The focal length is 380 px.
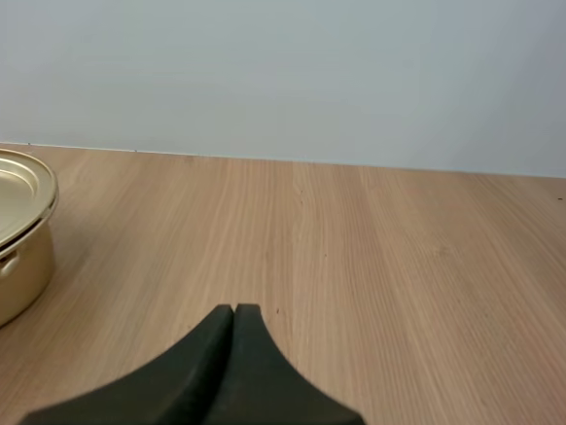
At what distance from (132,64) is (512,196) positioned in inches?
18.43

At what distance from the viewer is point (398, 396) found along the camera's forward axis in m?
0.234

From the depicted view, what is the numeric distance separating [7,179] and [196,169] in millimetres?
204

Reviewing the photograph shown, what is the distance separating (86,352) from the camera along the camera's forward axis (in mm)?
245

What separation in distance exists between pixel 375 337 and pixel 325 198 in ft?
0.604

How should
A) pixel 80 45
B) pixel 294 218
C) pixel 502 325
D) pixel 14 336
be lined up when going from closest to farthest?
pixel 14 336
pixel 502 325
pixel 294 218
pixel 80 45

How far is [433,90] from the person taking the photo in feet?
1.434

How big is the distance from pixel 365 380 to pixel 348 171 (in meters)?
0.285

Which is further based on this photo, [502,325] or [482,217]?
[482,217]

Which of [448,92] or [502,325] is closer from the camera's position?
[502,325]

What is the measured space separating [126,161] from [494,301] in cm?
41.9

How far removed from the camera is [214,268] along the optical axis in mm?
318

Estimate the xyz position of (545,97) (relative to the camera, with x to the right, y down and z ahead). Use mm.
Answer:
(306, -134, 441)

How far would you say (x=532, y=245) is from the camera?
374mm

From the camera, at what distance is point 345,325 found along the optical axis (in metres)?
0.278

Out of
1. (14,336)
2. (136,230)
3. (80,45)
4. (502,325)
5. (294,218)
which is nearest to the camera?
(14,336)

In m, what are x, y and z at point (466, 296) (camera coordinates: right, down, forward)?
(0.152, 0.069, 0.311)

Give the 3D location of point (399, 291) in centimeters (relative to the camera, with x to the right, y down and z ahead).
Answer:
(9.6, 6.5, 31.0)

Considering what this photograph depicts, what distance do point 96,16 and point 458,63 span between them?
394 millimetres

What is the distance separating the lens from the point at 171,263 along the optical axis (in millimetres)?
320

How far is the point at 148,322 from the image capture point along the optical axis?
10.57 inches

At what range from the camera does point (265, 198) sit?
41.2 centimetres

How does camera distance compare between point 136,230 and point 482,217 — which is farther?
point 482,217
